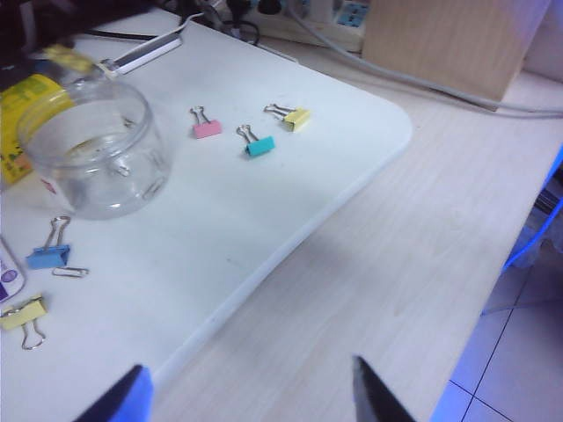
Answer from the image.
Hey, is the teal binder clip seen at (259, 146) within 0.2 m of your fingertips right now? Format: JSON -> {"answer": false}
Please report the distance between the lens and the pink binder clip seen at (207, 128). (Unit: m) Format: JSON -> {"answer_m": 0.393}
Which way, and how far, should the hand shift sideways to be centered on the pink binder clip seen at (207, 128)? (Unit: m) Format: JSON Use signs: + is left. -> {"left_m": 0.074}
